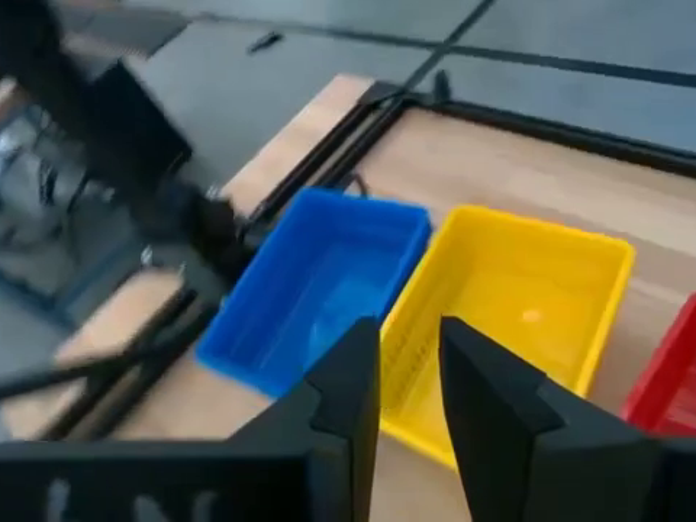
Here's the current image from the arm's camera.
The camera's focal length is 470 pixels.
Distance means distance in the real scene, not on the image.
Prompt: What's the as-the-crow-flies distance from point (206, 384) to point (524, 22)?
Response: 2193 millimetres

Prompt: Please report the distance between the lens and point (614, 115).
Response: 1587 millimetres

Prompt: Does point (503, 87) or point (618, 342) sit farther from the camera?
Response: point (503, 87)

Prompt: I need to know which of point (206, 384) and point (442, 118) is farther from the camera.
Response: point (442, 118)

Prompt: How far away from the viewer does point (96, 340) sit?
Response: 721 millimetres

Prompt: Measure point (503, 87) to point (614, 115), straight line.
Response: 475 millimetres

